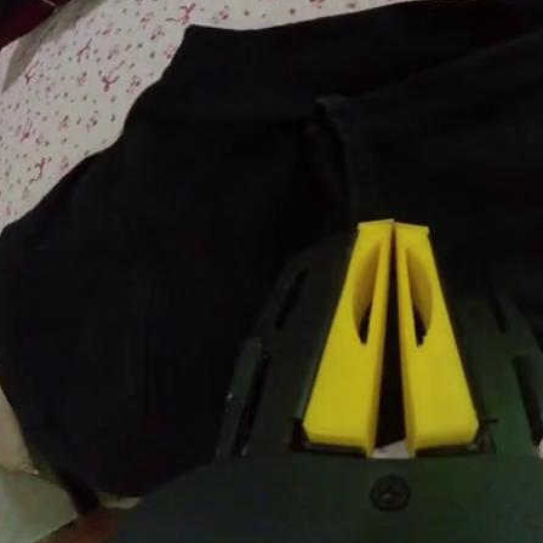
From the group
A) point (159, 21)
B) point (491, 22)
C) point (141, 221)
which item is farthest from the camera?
point (159, 21)

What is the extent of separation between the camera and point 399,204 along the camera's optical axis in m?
0.180

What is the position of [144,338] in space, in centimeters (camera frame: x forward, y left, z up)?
(23.2, 8.8, -4.5)

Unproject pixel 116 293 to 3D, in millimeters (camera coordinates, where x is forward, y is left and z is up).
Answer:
(245, 113, -18)

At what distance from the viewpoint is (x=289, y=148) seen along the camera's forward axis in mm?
202

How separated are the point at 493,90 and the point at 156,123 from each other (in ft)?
0.745

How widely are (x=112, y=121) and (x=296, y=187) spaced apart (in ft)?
0.739

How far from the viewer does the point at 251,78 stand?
0.695 ft

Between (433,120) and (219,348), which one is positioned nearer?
(433,120)

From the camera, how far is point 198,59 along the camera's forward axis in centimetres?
22.3

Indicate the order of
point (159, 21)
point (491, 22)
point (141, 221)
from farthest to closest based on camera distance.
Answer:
point (159, 21) > point (141, 221) > point (491, 22)

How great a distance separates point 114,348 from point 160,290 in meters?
0.060

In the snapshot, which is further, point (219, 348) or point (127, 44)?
point (127, 44)

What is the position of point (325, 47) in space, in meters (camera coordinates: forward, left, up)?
(0.196, -0.027, 0.147)

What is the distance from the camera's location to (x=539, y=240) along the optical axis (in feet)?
0.461

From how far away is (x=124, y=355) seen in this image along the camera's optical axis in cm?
23.8

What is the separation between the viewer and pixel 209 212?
0.219 m

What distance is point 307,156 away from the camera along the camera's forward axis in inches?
7.79

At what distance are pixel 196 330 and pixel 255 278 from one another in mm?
51

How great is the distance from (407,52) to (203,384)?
0.805ft

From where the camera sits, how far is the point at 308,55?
201 millimetres

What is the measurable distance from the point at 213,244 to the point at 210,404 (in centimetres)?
10.0

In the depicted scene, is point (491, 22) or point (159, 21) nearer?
point (491, 22)
